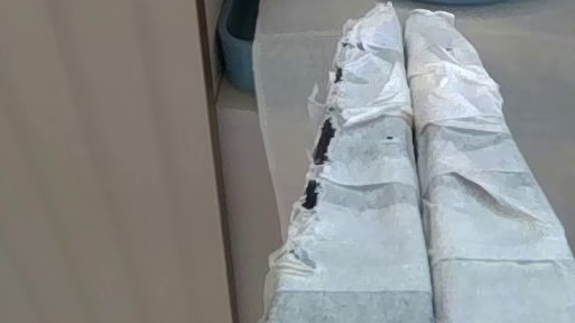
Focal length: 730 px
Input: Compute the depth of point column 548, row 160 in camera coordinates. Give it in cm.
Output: 41.0
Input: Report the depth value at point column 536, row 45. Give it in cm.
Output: 38.5
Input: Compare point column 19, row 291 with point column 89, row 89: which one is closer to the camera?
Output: point column 89, row 89
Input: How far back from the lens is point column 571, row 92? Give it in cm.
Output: 38.3
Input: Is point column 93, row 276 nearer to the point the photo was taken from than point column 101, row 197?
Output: no
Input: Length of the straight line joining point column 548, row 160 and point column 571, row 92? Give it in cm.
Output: 4.6
